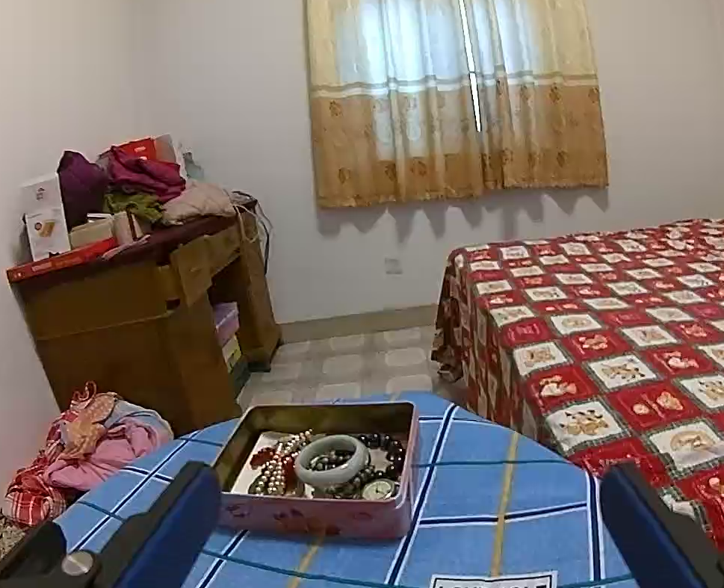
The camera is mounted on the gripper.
* **measured depth of point (249, 461):** 0.49 m
* **measured depth of point (309, 304):** 2.49 m
* **measured depth of point (527, 222):** 2.30 m
* **measured depth of point (419, 311):** 2.47 m
